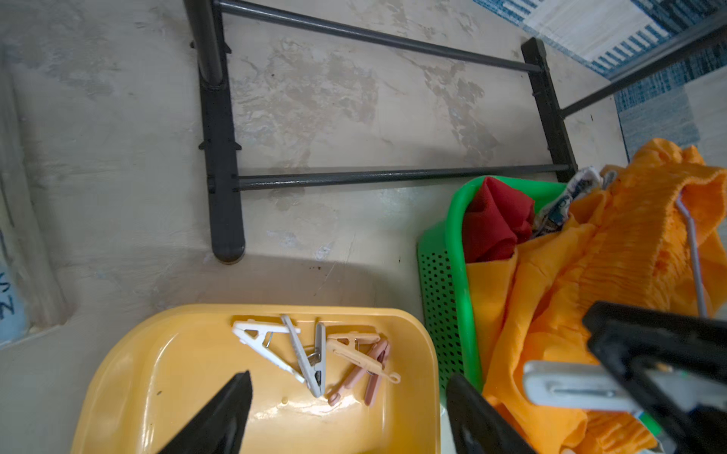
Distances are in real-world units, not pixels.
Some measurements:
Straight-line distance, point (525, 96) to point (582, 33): 267 mm.
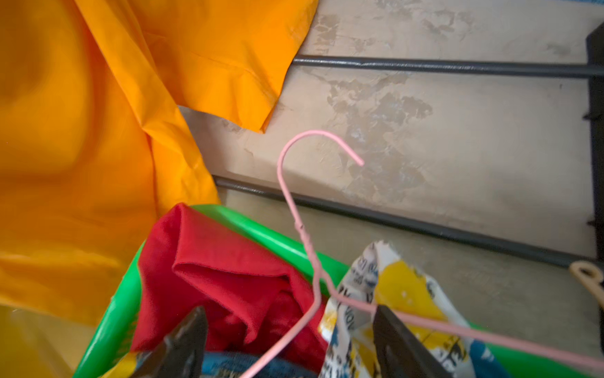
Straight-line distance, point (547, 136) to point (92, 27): 441 mm.
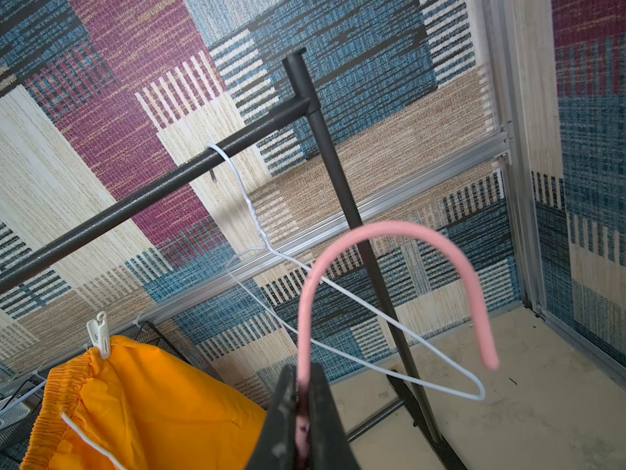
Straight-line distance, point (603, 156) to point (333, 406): 523 mm.
